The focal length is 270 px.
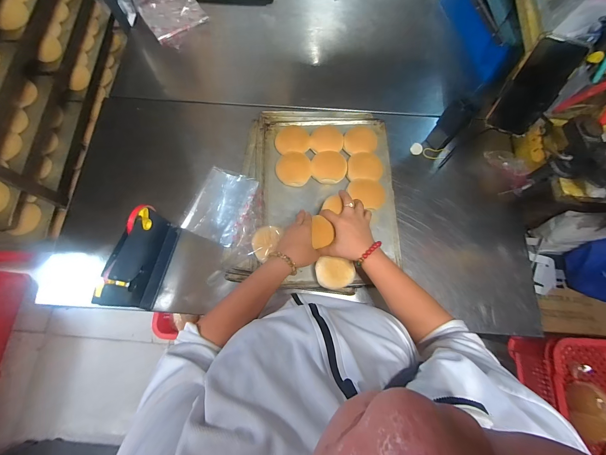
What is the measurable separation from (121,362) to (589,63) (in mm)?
2135

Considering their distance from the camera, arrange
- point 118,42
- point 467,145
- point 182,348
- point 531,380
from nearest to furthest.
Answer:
1. point 182,348
2. point 467,145
3. point 531,380
4. point 118,42

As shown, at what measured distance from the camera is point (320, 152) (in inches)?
27.60

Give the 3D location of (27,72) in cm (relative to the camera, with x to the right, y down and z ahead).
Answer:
(-73.0, -41.1, 72.6)

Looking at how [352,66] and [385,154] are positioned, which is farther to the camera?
[352,66]

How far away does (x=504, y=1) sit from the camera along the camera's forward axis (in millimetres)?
770

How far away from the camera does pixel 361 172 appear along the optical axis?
2.304 feet

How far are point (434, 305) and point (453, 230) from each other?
32.2cm

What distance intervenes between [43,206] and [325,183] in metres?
0.773

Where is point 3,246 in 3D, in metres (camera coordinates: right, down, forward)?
(-0.952, 0.059, 0.870)

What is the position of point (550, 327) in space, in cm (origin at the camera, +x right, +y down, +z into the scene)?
(77.0, 31.0, 85.2)

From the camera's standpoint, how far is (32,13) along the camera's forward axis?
0.726 m

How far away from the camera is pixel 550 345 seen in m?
0.769

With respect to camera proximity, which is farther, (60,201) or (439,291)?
(60,201)

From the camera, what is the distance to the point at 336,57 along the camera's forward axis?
2.958ft

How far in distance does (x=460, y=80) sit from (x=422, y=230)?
0.583m

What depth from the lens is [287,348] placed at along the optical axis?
0.302 meters

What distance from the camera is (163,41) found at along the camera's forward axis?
88.5cm

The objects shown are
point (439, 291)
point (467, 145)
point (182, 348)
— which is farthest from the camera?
point (467, 145)

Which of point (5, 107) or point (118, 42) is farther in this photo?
point (118, 42)

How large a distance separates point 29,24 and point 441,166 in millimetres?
1171

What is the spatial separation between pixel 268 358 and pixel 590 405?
1.122m

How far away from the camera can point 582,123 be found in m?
0.503
